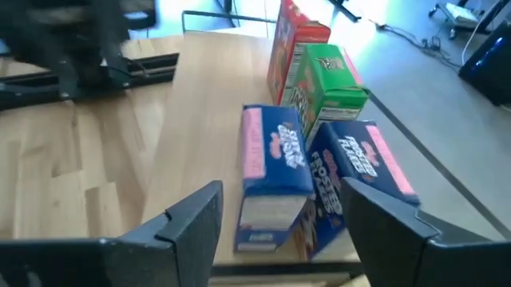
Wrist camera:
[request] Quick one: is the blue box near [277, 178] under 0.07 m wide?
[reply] Yes.
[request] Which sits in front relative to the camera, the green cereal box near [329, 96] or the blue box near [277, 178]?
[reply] The blue box.
